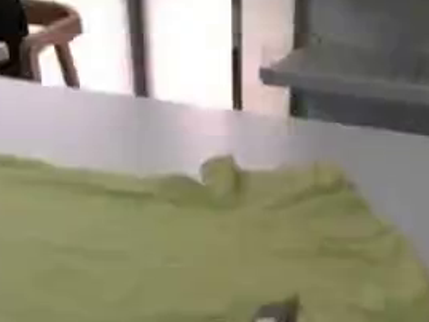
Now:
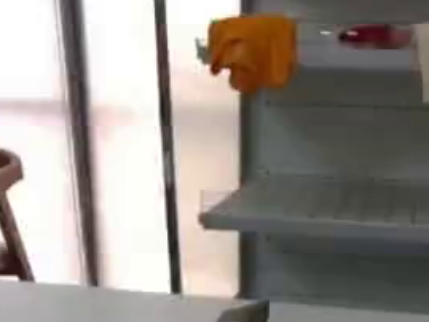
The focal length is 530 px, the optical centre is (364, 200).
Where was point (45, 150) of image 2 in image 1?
[101, 4]
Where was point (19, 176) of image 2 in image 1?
[79, 29]
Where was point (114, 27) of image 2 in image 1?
out of view
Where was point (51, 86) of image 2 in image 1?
out of view
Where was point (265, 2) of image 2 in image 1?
out of view
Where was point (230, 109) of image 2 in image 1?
out of view
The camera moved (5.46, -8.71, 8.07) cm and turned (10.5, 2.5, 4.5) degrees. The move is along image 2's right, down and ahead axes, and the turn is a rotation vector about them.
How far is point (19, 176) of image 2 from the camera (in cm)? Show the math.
Match in image 1: (79, 29)
Lens distortion: too large to triangulate
Estimated depth ≈ 163.7 cm
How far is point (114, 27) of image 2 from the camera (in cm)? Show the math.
Match in image 1: out of view, so can't triangulate
Estimated depth ≈ 175.5 cm
